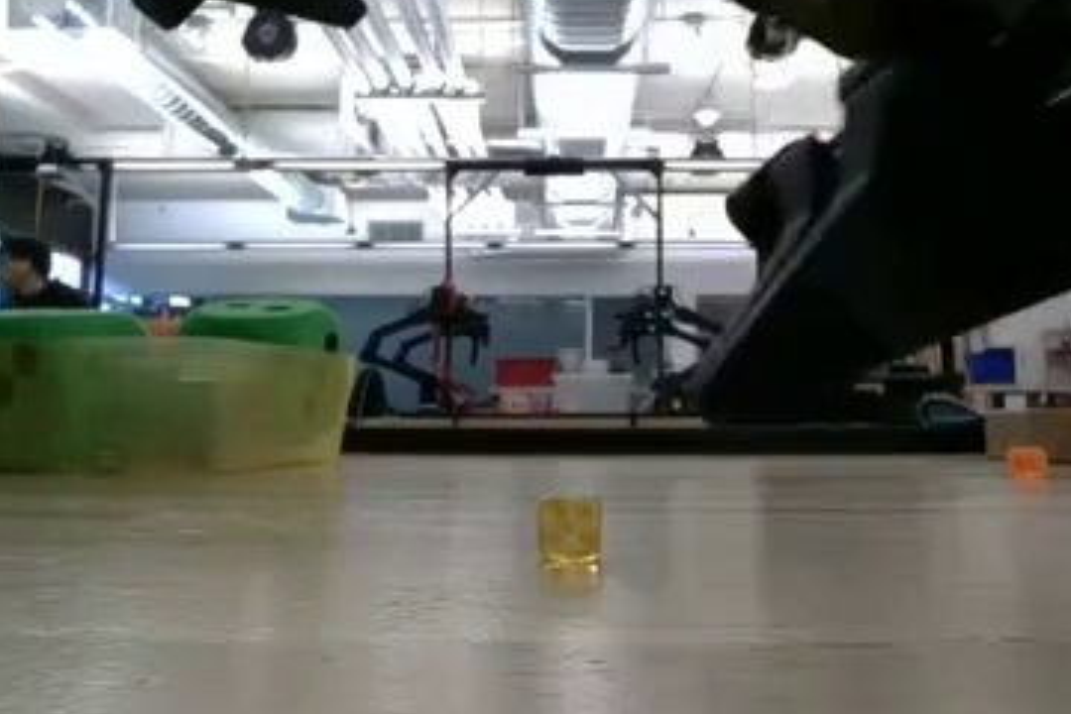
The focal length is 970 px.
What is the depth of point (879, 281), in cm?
20.3
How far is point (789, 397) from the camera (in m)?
0.202
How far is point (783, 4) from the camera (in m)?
0.250
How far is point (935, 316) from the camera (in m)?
0.200
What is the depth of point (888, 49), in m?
0.245
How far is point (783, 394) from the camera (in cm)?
20.2
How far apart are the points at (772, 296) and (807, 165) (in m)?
0.038
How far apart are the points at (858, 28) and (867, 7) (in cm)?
0.9
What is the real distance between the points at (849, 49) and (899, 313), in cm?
8.6
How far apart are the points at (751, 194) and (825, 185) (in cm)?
5.9
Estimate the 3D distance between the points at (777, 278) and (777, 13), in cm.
7.6
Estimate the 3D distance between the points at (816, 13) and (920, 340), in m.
0.094
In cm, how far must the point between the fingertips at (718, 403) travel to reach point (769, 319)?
2.2
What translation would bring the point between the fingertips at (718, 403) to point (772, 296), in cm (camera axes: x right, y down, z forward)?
1.4, -2.3, 1.2
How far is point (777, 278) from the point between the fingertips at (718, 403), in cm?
3.4
